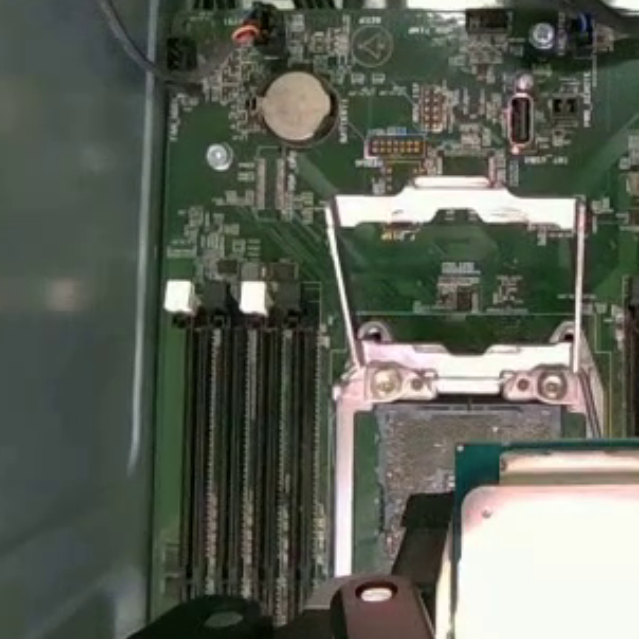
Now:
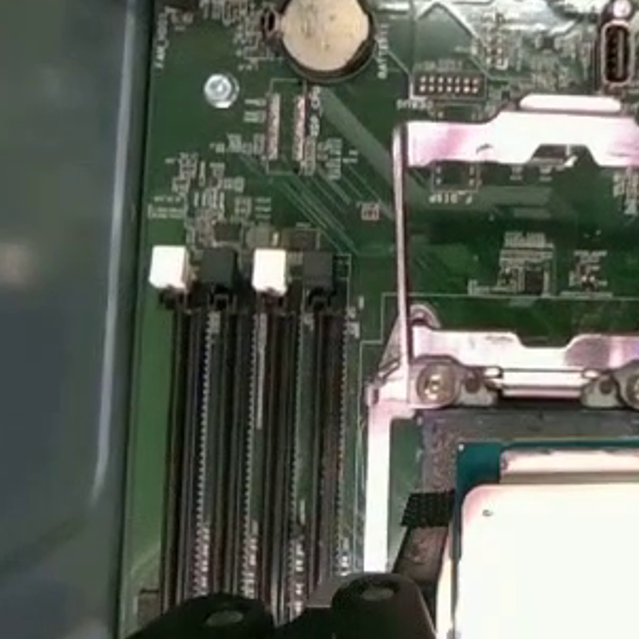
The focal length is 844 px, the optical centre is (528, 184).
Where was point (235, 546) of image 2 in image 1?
[236, 510]
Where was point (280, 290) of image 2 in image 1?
[262, 313]
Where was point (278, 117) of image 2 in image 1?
[264, 176]
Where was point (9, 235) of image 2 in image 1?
[60, 274]
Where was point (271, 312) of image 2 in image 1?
[259, 329]
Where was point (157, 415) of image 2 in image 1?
[176, 409]
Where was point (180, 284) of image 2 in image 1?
[188, 309]
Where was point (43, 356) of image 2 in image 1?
[86, 365]
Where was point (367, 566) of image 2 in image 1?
[337, 526]
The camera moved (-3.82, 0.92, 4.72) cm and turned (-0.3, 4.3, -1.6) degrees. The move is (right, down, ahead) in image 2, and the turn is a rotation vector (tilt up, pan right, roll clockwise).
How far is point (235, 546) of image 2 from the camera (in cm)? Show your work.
Same point in image 1: (236, 510)
Lens distortion: small
With the camera's turn undone = (236, 510) rotated by (0.3, -4.3, 1.6) degrees = (154, 505)
Disparity in x = 154 − 235 = -81 px
Pixels from centre = 154 − 528 = -374 px
Depth = (focal length × move right − pixels from centre × move ahead) / disparity = (844 × (-3.82) − (-374) × 4.72) / (-81) = (-3224.08 − (-1765.28)) / (-81) = -1458.8 / (-81) = 18.0 cm
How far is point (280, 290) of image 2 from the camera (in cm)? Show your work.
Same point in image 1: (262, 313)
Lens distortion: small
With the camera's turn undone = (262, 313) rotated by (0.3, -4.3, 1.6) degrees = (187, 303)
Disparity in x = 187 − 280 = -93 px
Pixels from centre = 187 − 528 = -341 px
Depth = (focal length × move right − pixels from centre × move ahead) / disparity = (844 × (-3.82) − (-341) × 4.72) / (-93) = (-3224.08 − (-1609.52)) / (-93) = -1614.56 / (-93) = 17.4 cm
